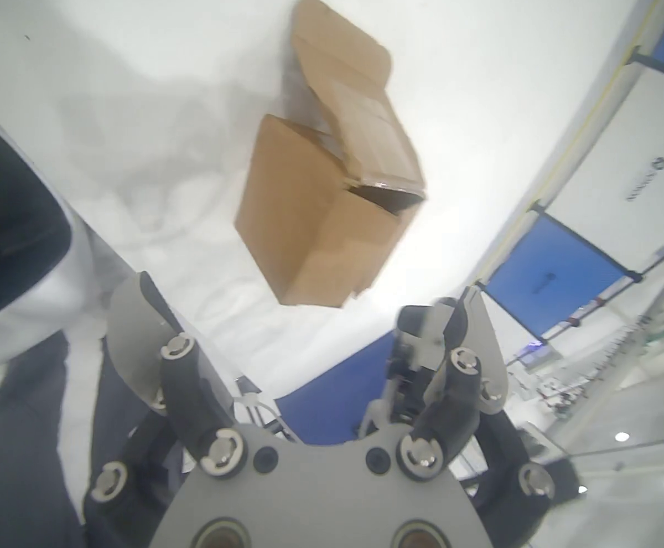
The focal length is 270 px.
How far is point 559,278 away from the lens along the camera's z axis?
2875 millimetres

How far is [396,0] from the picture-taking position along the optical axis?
147mm

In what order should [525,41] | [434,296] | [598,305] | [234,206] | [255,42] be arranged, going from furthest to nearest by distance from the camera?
[598,305] → [434,296] → [525,41] → [234,206] → [255,42]

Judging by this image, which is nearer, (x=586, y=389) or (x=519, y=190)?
(x=519, y=190)

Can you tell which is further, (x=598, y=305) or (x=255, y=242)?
(x=598, y=305)

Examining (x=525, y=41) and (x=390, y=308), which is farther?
(x=390, y=308)

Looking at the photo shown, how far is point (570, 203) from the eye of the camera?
2565mm

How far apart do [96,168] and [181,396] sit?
12.7 cm

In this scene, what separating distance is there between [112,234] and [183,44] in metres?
0.110

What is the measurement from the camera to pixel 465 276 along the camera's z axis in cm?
71.9

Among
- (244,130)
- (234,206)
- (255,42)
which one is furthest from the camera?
(234,206)

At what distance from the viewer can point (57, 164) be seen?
4.45 inches

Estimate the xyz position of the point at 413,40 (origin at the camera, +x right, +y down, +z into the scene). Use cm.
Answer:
(5.4, -15.5, 17.1)

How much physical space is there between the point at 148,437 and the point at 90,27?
151 millimetres

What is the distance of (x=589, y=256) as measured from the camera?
254.8 cm

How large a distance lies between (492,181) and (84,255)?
728mm

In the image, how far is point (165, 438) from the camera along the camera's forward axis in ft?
0.251

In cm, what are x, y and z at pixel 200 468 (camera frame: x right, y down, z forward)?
(-2.9, 4.4, 5.6)

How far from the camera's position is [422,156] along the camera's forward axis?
26.5 cm

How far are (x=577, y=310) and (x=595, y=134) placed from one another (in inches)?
70.04

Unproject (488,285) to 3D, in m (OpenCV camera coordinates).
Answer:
(2.214, 0.168, 3.746)

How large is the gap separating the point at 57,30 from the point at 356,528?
7.17 inches

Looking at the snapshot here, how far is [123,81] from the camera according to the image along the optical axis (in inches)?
4.23
